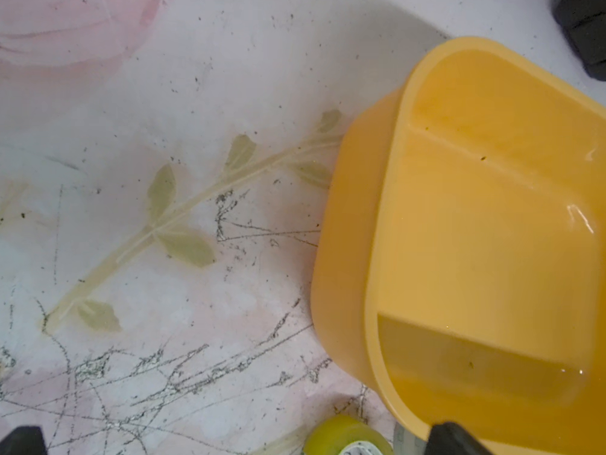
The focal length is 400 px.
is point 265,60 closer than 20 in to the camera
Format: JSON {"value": true}
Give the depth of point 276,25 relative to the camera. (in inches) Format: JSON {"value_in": 8.5}
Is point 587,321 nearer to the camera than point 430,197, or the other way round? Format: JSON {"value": "point 430,197"}
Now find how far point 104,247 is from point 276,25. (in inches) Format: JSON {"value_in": 5.5}
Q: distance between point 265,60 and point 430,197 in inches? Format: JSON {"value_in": 4.9}
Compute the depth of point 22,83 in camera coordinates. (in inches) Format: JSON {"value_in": 6.1}
